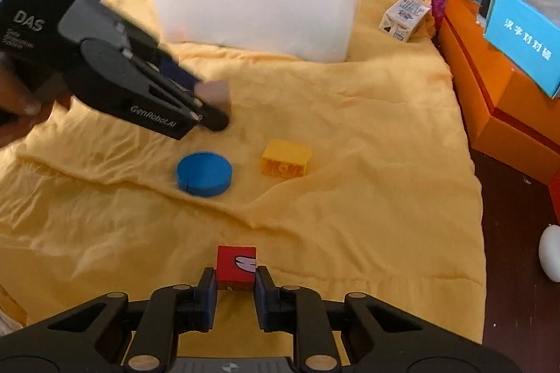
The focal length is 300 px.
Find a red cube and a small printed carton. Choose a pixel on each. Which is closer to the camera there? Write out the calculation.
Red cube: at (236, 267), depth ≈ 14.4 cm
Small printed carton: at (405, 17), depth ≈ 33.0 cm
Comparison: 14.4 < 33.0
Answer: red cube
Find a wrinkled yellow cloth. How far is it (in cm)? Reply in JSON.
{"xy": [360, 216], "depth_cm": 18.8}
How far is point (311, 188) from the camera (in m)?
0.202
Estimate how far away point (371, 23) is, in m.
0.372
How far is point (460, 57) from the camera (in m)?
0.281
